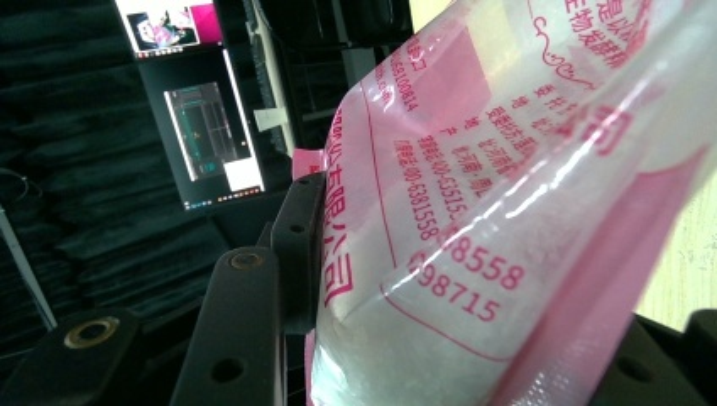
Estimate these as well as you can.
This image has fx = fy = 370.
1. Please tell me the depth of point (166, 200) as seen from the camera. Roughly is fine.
It's 198 centimetres away.
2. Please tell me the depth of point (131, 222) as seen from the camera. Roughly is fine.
It's 198 centimetres away.
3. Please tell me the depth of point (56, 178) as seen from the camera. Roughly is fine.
It's 188 centimetres away.
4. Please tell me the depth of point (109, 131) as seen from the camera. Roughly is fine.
It's 187 centimetres away.
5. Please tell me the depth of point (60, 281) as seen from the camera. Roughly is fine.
It's 198 centimetres away.
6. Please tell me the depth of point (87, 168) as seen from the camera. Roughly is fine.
It's 189 centimetres away.
